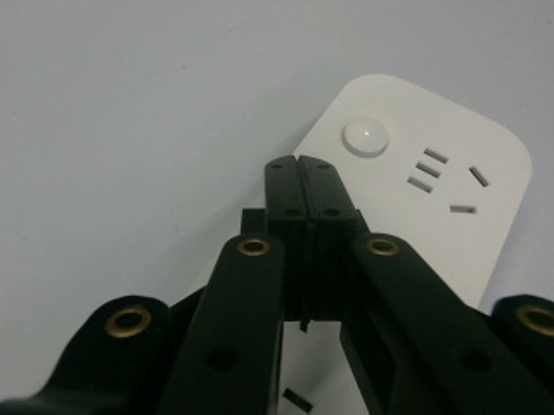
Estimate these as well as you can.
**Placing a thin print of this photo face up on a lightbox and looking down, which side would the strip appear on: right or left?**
right

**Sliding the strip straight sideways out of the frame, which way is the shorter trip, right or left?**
right

